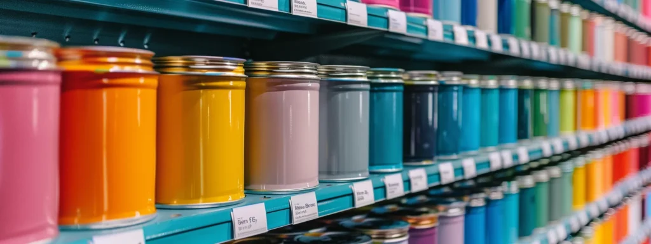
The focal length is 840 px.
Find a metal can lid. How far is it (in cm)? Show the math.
Location: (199, 65)
Endpoints: (154, 63), (243, 67)
Size in pixels = √((243 - 154)² + (67 - 63)²) = 89 px
True size ≈ 9.6 cm
Depth = focal length × true size / size in pixels = 840 × 9.6 / 89 = 90.6 cm
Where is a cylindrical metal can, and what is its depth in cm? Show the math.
Location: (107, 137)
Endpoints: (105, 227), (108, 47)
Size in pixels = √((108 - 105)² + (227 - 47)²) = 180 px
True size ≈ 17.2 cm
Depth = focal length × true size / size in pixels = 840 × 17.2 / 180 = 80.3 cm
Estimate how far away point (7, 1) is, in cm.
94.8
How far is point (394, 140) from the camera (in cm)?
120.3
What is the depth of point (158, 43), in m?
1.18
